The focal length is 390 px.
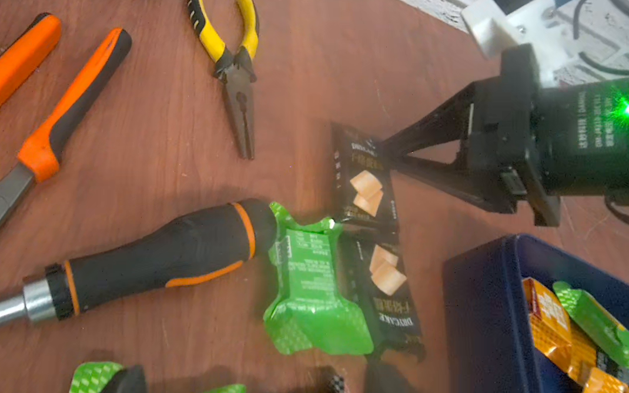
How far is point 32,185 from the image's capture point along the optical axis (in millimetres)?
189

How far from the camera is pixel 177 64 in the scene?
275 mm

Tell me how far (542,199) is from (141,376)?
0.238 metres

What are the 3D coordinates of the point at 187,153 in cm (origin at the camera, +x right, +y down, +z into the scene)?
(-8.5, -2.7, 25.1)

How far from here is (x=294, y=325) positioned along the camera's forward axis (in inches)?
8.81

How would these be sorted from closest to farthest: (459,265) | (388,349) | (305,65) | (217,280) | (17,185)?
(17,185) → (217,280) → (388,349) → (459,265) → (305,65)

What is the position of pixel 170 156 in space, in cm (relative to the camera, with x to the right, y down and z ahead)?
(-9.4, -2.4, 24.4)

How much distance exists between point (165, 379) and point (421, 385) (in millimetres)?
163

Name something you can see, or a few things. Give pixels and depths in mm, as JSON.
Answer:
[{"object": "screwdriver", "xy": [153, 262], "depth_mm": 186}]

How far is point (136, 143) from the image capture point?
234 mm

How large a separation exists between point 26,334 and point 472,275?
276 mm

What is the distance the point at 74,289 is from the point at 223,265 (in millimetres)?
70

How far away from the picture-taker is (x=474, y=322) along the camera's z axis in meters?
0.291

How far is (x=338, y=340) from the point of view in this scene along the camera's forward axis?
23.5 cm

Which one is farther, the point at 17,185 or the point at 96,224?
the point at 96,224

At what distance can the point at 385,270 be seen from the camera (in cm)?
28.2

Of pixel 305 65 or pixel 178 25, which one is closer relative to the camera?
pixel 178 25

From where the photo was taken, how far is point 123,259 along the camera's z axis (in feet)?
0.594
